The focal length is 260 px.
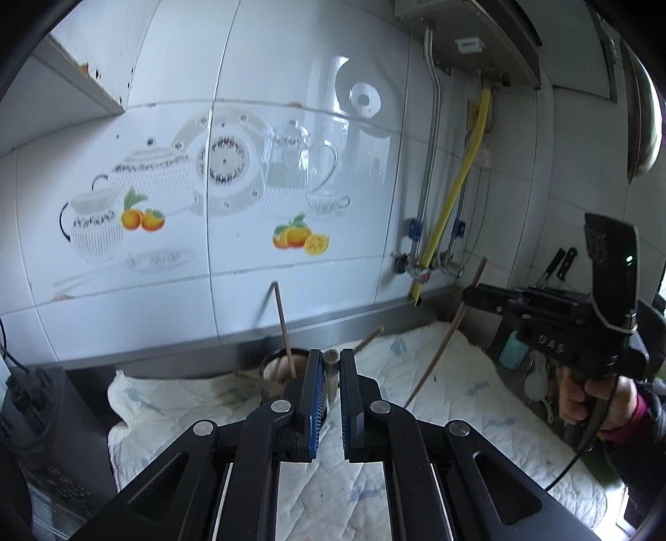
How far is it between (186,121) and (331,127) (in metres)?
0.216

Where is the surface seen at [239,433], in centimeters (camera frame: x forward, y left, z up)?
(7.1, 3.1, -4.8)

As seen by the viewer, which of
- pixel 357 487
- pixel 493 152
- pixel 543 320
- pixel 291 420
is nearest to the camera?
pixel 291 420

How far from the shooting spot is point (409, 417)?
0.073 metres

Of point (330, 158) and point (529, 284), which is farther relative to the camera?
point (529, 284)

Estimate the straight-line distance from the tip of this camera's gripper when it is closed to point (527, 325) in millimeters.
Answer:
133

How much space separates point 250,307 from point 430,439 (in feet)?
1.247

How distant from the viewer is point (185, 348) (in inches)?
13.79

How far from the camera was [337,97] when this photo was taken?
0.320m

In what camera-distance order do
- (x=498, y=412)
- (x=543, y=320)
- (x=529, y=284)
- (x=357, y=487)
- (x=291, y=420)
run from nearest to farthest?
(x=291, y=420)
(x=543, y=320)
(x=357, y=487)
(x=498, y=412)
(x=529, y=284)

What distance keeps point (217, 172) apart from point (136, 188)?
115 millimetres

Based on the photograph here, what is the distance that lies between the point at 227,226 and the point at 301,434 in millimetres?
324

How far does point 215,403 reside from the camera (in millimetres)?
384

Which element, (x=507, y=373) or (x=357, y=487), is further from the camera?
(x=507, y=373)

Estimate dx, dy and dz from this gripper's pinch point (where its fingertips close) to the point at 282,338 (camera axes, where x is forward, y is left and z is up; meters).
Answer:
(0.300, 0.089, -0.051)

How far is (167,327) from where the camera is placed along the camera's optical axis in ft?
1.115

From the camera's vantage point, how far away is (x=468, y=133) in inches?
18.70

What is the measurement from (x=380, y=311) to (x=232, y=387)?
334 millimetres

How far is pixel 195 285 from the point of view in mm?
340

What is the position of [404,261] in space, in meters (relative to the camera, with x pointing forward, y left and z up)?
(0.532, -0.152, 0.060)

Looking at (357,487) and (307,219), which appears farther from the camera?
(307,219)

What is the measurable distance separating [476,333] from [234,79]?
0.798 metres

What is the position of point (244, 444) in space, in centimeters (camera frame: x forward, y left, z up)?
(6.1, 2.5, -4.4)

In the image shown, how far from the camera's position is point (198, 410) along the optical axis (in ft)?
1.193

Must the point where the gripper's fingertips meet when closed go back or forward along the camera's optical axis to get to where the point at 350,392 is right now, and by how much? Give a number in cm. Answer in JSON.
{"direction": "back", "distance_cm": 4.2}

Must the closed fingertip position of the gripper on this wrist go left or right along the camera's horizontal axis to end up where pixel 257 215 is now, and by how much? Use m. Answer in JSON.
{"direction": "left", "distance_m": 0.109}

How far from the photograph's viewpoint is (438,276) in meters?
0.650
